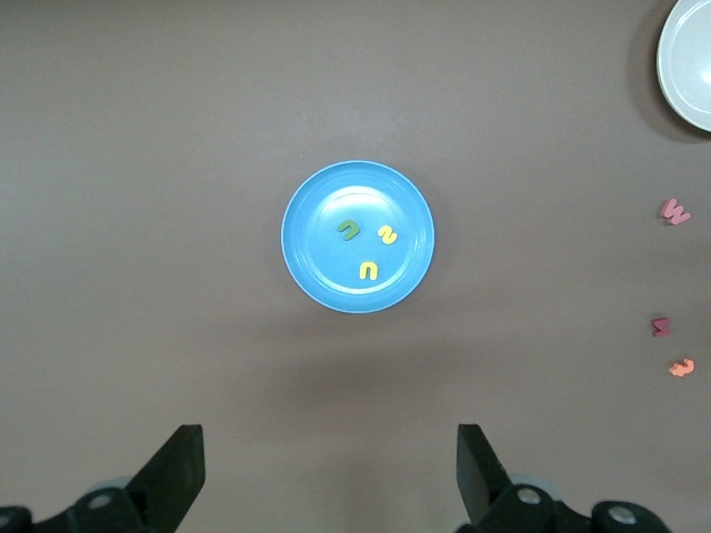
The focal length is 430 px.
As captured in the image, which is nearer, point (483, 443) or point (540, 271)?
point (483, 443)

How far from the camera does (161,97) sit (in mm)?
555

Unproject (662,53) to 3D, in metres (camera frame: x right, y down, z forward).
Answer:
(0.376, -0.270, 0.529)

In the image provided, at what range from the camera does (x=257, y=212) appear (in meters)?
0.575

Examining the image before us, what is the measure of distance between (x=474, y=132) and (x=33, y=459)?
2.558 ft

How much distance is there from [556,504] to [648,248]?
1.950 ft

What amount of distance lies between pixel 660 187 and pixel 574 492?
0.449 m

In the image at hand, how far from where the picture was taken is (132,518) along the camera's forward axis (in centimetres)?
9.8

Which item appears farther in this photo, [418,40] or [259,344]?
[259,344]

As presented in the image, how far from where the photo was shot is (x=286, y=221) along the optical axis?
0.554 meters

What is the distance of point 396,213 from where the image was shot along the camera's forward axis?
1.861 feet

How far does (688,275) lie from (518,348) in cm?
25.0

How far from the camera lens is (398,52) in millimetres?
545

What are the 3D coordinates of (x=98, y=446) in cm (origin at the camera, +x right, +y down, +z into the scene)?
(-38.1, 25.7, 62.4)

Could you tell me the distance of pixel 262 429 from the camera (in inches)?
24.33

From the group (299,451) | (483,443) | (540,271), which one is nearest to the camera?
(483,443)

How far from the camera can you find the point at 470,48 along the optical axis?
544 millimetres
